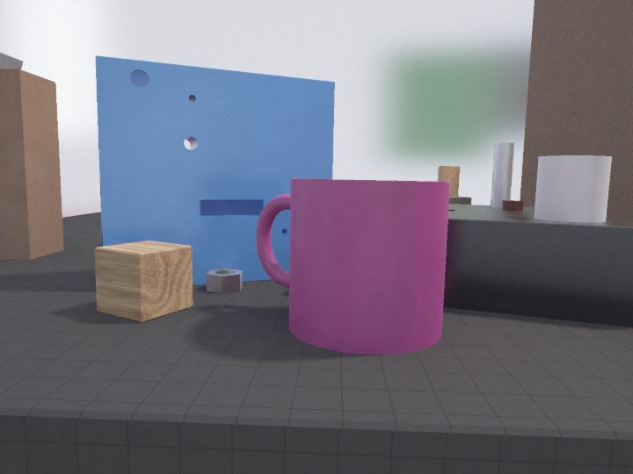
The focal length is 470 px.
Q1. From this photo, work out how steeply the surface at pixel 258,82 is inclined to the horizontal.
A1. ~90 degrees.

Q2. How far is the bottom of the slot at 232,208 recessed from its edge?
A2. ~0.013 m.

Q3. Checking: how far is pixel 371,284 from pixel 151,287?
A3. ~0.138 m.

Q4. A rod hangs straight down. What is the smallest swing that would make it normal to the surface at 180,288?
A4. ~90 degrees.

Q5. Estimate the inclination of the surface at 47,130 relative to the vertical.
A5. ~0 degrees.

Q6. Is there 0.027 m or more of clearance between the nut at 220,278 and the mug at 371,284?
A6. Yep.

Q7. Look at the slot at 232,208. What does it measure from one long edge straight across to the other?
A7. ~0.013 m.

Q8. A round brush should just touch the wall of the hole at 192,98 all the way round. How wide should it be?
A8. ~0.005 m.

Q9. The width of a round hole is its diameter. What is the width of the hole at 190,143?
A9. ~0.010 m.

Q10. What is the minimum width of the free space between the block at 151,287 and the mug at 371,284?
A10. ~0.042 m.

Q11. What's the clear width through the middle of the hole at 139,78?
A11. ~0.013 m.

